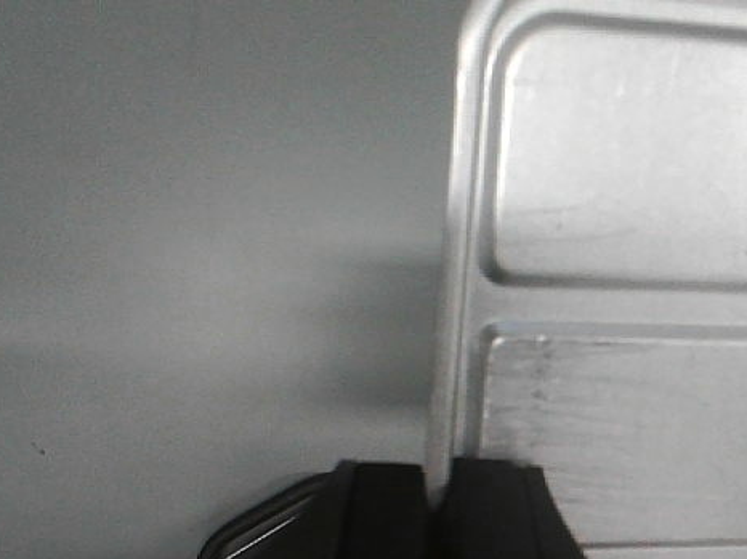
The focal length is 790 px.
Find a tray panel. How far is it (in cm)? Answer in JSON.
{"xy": [698, 241], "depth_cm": 13.8}
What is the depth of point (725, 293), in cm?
14.1
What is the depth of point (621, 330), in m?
0.139
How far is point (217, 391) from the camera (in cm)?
99.2
